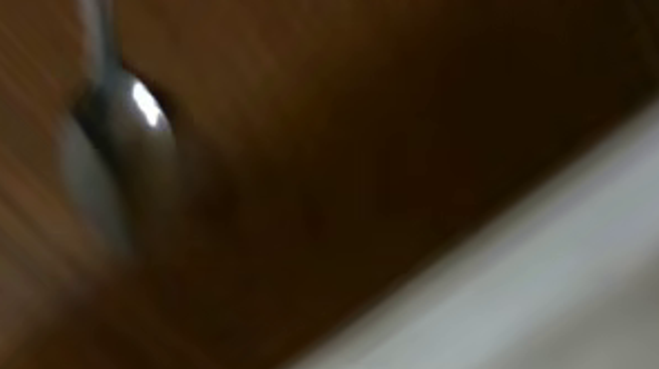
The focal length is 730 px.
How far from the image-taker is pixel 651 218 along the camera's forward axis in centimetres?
21.4

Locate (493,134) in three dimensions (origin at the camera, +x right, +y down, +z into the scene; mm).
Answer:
(40, -12, 196)

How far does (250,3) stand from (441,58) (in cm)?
4.9

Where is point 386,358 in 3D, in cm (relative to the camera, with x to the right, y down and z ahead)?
(1.6, 5.1, 21.1)

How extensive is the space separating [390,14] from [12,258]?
0.368 feet

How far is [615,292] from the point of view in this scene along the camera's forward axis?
0.220 meters

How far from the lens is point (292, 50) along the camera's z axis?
0.178 m

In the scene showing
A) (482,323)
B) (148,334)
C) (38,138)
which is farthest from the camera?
(482,323)

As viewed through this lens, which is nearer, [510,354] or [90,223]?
[90,223]

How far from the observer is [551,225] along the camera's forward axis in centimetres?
20.8

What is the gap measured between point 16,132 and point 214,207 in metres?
0.053

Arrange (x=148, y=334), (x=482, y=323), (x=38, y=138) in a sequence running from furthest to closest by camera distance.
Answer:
1. (x=482, y=323)
2. (x=148, y=334)
3. (x=38, y=138)

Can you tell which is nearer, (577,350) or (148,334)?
(148,334)

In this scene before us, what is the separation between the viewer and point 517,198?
203 millimetres

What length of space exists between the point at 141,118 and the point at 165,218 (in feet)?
0.088

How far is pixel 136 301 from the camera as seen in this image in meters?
0.189

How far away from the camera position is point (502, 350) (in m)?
0.218

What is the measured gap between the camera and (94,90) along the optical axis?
0.170 metres

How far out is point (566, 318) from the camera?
219 mm

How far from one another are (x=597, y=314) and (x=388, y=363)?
6.1cm

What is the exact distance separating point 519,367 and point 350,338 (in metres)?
0.053

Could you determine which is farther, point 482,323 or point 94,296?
point 482,323

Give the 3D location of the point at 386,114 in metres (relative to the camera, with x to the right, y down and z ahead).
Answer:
(0.013, -0.017, 0.188)
